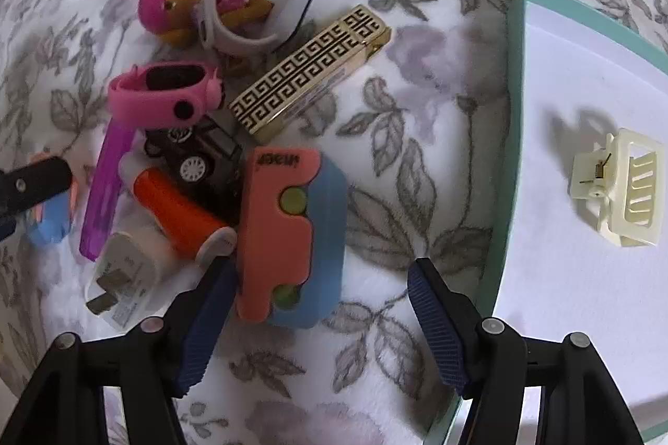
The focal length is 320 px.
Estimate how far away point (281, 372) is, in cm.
12.5
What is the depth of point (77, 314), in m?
0.14
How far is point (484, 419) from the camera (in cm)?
4.2
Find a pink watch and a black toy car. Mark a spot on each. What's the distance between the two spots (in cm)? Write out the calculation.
Pink watch: at (170, 95), depth: about 11.1 cm
Black toy car: at (201, 156), depth: about 11.6 cm
Difference in the image plane: about 2.7 cm
Depth difference = 11.6 - 11.1 = 0.5 cm
Straight-line distance = sqrt(difference in the image plane^2 + depth difference^2) = sqrt(2.7^2 + 0.5^2) = 2.7 cm
